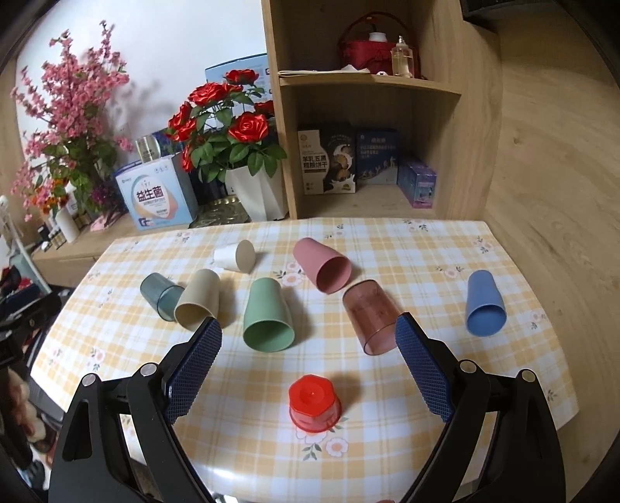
If the blue cup seen at (x=485, y=313) and the red cup seen at (x=315, y=409) are sorted by x with reverse=False, which ends up last, the red cup seen at (x=315, y=409) or the blue cup seen at (x=485, y=313)? -> The blue cup
Scanning the photo from the right edge inward, does the translucent brown cup seen at (x=371, y=311) show up earlier than the blue cup seen at (x=485, y=313)? -> No
Would light from a torch held at the translucent brown cup seen at (x=371, y=311) have to travel left or right across the picture to reach the green cup seen at (x=263, y=332)? -> Left
Ranked by vertical place in the image, with rank 1 nearest the top edge, which of the translucent brown cup seen at (x=371, y=311) or the red cup seen at (x=315, y=409) has the lower-numbered rank? -> The translucent brown cup
